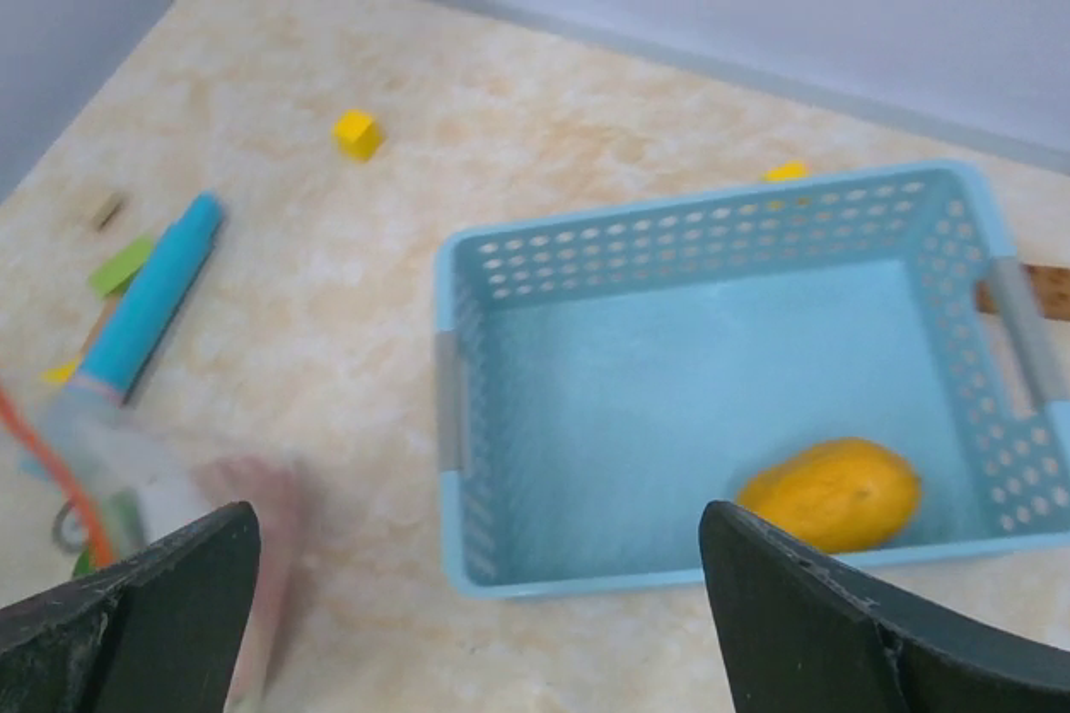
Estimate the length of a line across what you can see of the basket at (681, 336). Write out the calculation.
True span ≈ 29.7 cm
Edges: (438, 415), (1050, 348)
Span in pixels = √((1050 − 438)² + (415 − 348)²) = 616 px
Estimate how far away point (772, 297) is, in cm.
46.5
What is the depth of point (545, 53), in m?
0.58
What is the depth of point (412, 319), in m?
0.51
